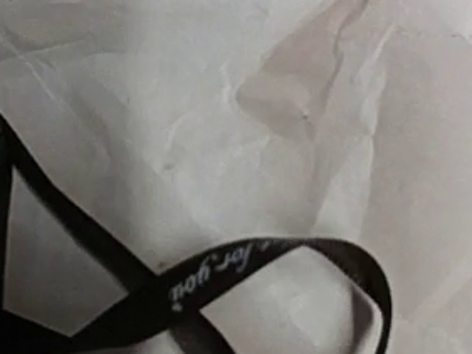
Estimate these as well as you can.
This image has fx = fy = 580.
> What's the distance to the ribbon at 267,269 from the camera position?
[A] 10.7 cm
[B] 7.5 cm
[A] 10.7 cm
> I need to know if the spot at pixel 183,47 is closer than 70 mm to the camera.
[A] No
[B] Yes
[A] No
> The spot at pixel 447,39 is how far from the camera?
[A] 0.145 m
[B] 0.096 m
[B] 0.096 m
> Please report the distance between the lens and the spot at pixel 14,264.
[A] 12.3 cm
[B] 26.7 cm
[A] 12.3 cm
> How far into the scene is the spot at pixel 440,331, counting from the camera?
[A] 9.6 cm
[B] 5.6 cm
[A] 9.6 cm
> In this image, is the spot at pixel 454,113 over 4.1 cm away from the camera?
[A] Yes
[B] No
[A] Yes
